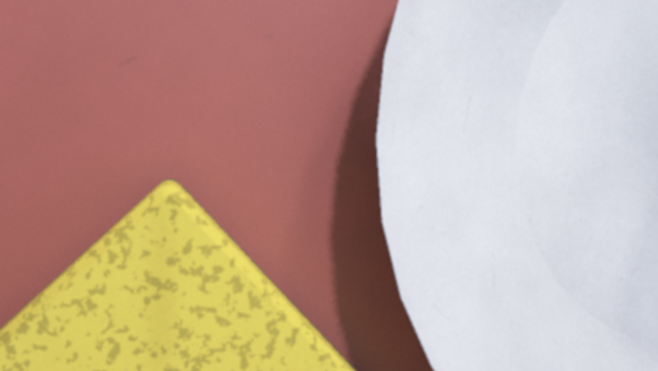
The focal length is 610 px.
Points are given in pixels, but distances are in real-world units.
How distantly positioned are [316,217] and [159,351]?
56mm

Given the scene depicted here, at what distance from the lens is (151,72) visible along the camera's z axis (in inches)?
5.80

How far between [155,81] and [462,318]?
95 millimetres

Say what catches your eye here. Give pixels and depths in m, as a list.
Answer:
- sponge (166, 363): 0.120 m
- plate (565, 202): 0.172 m

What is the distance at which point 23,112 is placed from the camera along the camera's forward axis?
5.54 inches

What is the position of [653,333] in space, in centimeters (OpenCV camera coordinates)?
(9.3, 4.3, 18.1)

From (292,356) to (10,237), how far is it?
0.07m

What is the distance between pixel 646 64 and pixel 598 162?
0.03 m

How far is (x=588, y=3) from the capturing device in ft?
0.56

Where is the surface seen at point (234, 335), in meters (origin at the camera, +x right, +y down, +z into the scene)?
(-0.019, 0.031, 0.123)

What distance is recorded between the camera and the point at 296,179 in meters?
0.16

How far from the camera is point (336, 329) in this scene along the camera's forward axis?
0.16m

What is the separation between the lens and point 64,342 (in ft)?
0.38

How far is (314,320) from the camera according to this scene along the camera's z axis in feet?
0.53

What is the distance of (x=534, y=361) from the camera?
16.2 cm
